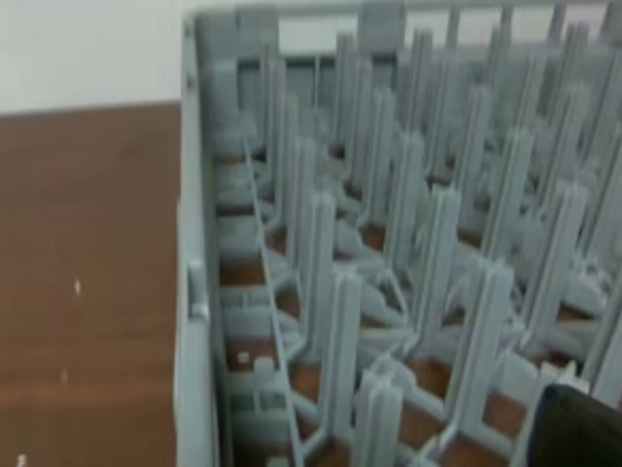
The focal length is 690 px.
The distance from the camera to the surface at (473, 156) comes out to 44.0 cm.
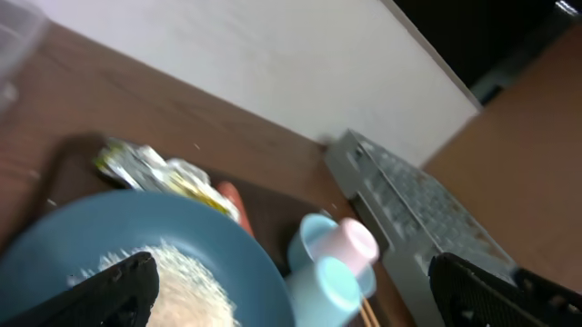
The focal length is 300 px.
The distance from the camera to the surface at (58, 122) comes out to 31.6 cm.
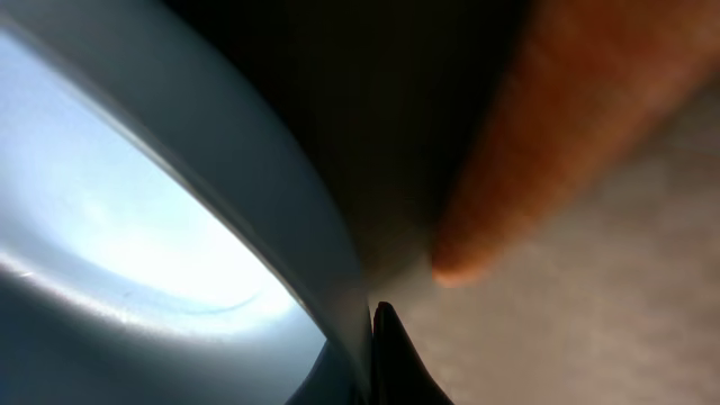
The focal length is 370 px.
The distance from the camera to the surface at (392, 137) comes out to 8.9 cm.
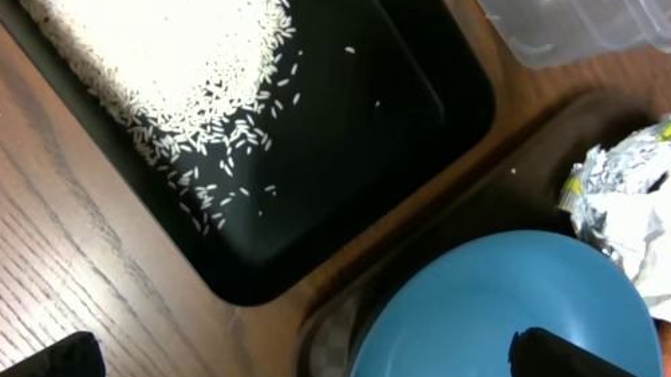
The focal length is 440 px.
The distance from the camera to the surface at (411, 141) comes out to 27.5 cm.
